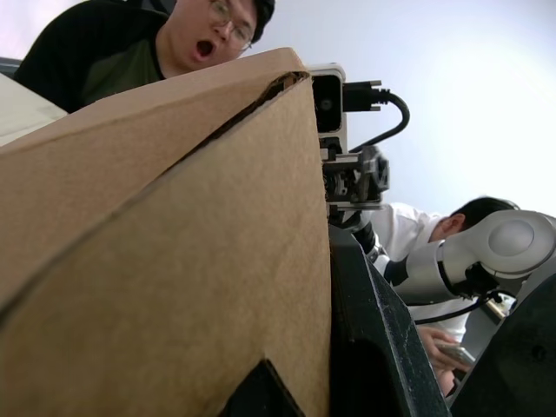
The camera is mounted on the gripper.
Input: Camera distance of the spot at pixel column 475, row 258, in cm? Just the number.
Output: 32.0
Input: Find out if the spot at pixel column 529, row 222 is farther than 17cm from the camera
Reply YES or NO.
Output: YES.
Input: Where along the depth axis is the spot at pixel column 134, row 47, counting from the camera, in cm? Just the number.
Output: 76.7
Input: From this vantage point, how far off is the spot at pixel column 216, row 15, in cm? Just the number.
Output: 69.1
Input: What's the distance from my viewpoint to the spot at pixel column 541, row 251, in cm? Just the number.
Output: 27.6
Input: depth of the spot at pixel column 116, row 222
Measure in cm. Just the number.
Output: 4.1
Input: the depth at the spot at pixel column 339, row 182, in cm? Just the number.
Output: 23.0
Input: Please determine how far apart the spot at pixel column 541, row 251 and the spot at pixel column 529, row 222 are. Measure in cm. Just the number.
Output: 2.9
